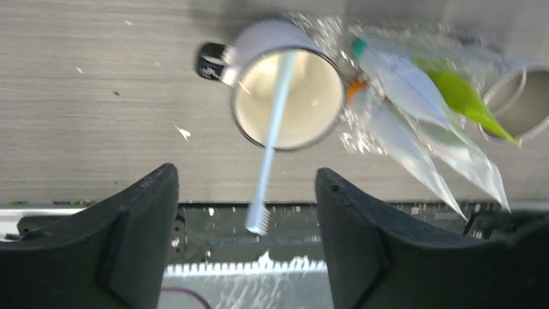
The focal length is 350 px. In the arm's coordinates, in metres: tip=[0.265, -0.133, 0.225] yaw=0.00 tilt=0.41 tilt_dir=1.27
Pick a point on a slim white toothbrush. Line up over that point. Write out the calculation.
Slim white toothbrush: pixel (257, 214)
Where the gripper would land: (226, 78)
Gap right in the image ≈ 0.016 m
Gap up in the image ≈ -0.088 m
Image right, in the arm's axes = (cos(yaw), sin(yaw)) = (cos(0.00), sin(0.00)) = (1.000, 0.000)
Image up, in the arm's axes = (-sin(yaw), cos(yaw)) = (0.000, 1.000)
Move = gap right * image right + gap up * image up = 0.016 * (1.000, 0.000) + (-0.088) * (0.000, 1.000) = (0.016, -0.088) m
New position = tip + move = (0.265, -0.133) + (0.016, -0.088) = (0.281, -0.221) m
Length of the move = sqrt(0.016^2 + (-0.088)^2) = 0.089 m
Already lined up (within 0.02 m)? 0.089 >= 0.02, so no
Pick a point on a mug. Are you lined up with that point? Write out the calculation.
Mug: pixel (240, 65)
Where the gripper would land: (226, 78)
Gap right in the image ≈ 0.011 m
Gap up in the image ≈ 0.011 m
Image right, in the arm's axes = (cos(yaw), sin(yaw)) = (cos(0.00), sin(0.00)) = (1.000, 0.000)
Image up, in the arm's axes = (-sin(yaw), cos(yaw)) = (0.000, 1.000)
Move = gap right * image right + gap up * image up = 0.011 * (1.000, 0.000) + 0.011 * (0.000, 1.000) = (0.011, 0.011) m
New position = tip + move = (0.265, -0.133) + (0.011, 0.011) = (0.276, -0.122) m
Length of the move = sqrt(0.011^2 + 0.011^2) = 0.016 m
Lined up (within 0.02 m)? 0.016 < 0.02, so yes
